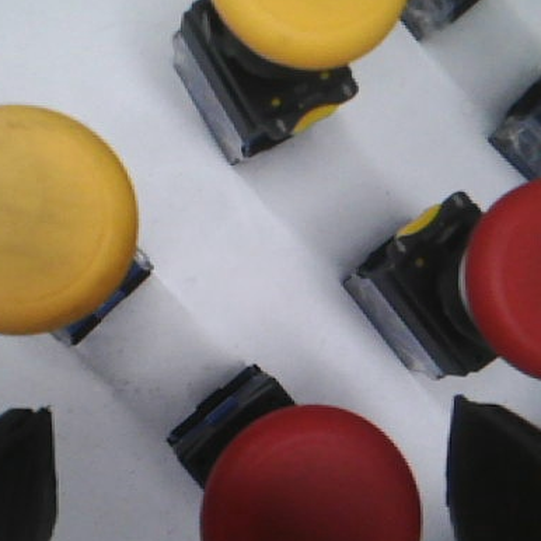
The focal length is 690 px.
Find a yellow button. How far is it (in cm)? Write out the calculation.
Pixel: (17, 219)
Opposite edges: (16, 107), (16, 332)
Span in the image = 332 − 107 = 225 px
Actual span ≈ 3.7 cm
Depth = focal length × actual span / span in the image = 690 × 3.7 / 225 = 11.3 cm
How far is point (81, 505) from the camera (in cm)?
18.2
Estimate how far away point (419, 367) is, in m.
0.188
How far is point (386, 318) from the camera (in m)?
0.182
